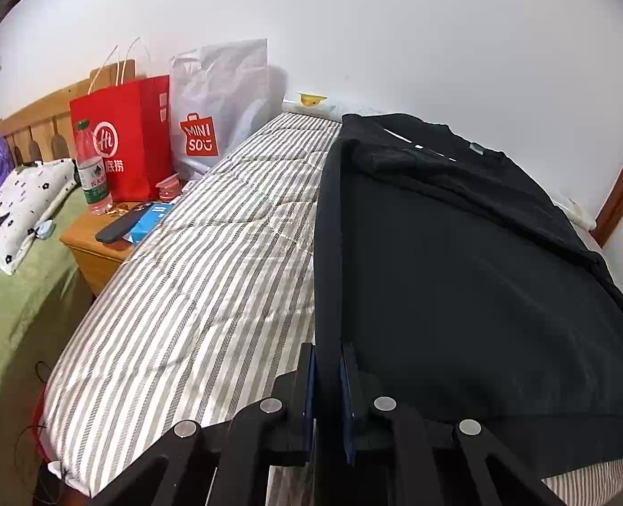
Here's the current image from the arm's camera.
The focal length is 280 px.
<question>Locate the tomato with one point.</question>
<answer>There isn't a tomato in this view.</answer>
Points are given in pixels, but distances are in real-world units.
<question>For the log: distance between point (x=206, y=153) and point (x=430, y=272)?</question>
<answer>The distance separating point (x=206, y=153) and point (x=430, y=272) is roughly 49.4 centimeters.</answer>
